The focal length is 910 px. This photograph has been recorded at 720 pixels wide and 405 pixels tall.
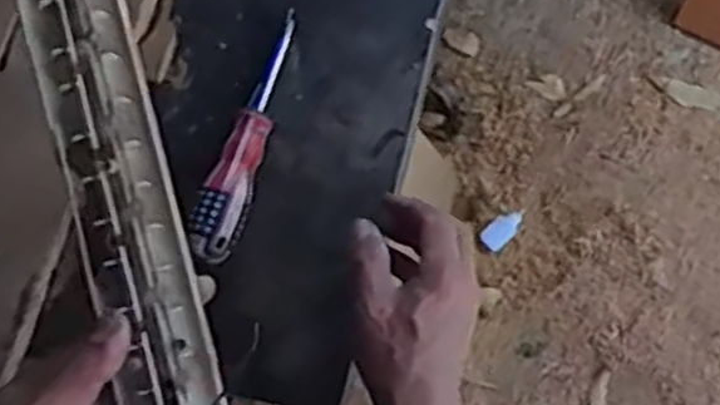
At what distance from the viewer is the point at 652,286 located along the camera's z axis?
1502mm

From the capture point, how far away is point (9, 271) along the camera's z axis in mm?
701

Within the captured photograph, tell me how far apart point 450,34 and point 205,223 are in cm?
108.4

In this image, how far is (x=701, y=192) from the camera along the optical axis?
151.7 centimetres

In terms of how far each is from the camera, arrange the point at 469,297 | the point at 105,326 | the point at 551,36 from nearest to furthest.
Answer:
1. the point at 105,326
2. the point at 469,297
3. the point at 551,36

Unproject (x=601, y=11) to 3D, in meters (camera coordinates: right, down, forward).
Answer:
(0.438, -0.347, 1.606)

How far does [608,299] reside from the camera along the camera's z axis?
1.51 m

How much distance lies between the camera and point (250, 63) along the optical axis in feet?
2.31

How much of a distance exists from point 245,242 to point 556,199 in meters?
0.99

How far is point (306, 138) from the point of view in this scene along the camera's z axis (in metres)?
0.69

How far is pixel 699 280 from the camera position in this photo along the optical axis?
58.76 inches

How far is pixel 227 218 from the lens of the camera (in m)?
0.65

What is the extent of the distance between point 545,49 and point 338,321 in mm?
1071

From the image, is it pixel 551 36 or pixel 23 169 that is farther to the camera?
pixel 551 36

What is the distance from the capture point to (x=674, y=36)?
1572 mm

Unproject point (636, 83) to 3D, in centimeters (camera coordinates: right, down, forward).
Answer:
(49.0, -21.2, 156.4)

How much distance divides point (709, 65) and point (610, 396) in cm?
60.6

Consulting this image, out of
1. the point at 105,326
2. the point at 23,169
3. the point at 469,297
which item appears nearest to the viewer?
the point at 105,326

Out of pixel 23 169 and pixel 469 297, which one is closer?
pixel 469 297

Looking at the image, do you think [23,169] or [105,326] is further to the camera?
[23,169]

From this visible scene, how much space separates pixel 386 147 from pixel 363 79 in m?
0.06

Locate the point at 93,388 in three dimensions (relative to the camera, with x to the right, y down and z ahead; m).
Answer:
(-0.118, 0.083, 0.433)

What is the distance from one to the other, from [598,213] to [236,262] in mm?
1003
